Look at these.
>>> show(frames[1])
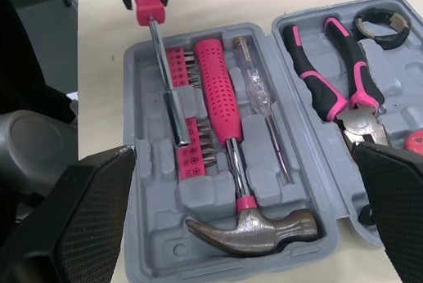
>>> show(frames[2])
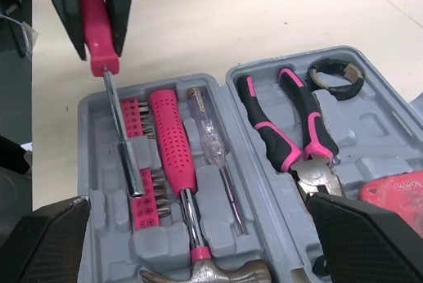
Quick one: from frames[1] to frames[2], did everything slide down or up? down
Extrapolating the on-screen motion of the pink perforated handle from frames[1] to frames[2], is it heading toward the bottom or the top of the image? the bottom
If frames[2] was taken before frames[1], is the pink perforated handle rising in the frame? yes
